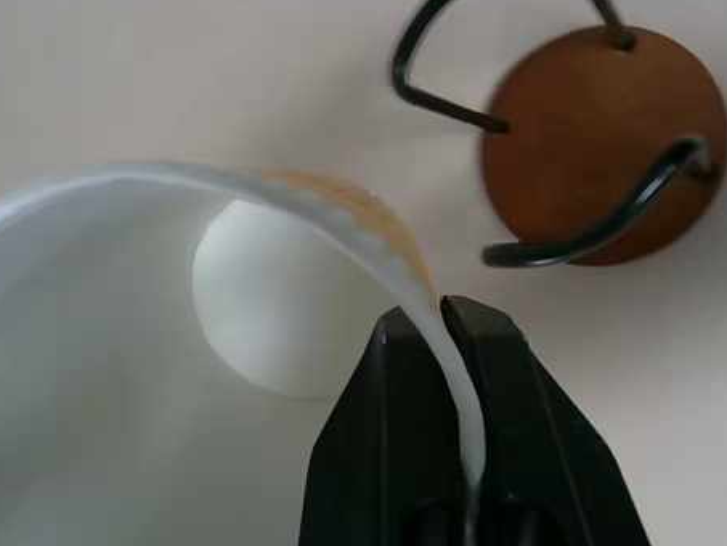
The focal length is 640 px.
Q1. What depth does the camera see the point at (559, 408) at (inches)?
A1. 3 inches

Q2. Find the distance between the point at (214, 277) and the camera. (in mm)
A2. 140 millimetres

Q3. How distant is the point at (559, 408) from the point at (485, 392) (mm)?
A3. 8 millimetres

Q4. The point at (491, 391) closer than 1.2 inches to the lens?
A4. no

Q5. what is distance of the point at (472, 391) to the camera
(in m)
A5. 0.07 metres

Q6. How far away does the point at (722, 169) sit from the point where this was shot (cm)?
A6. 24 centimetres

